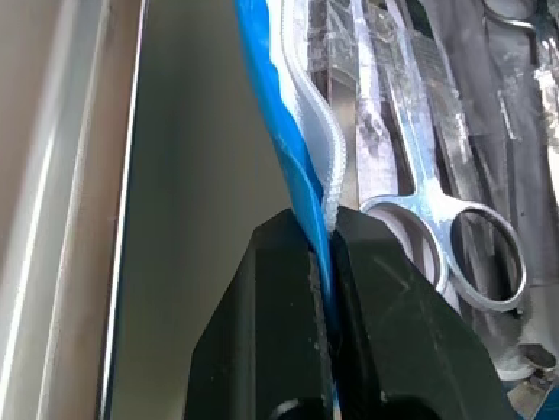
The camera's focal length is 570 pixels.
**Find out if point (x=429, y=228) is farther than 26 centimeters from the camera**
no

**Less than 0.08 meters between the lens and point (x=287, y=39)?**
no

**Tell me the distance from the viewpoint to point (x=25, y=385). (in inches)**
It's about 4.6 inches away.

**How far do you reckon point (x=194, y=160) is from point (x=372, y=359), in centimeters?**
Just about 9.6 centimeters.

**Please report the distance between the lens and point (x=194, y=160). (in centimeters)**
That's 14.9 centimeters.

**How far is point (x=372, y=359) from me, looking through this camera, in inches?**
The depth is 2.5 inches.

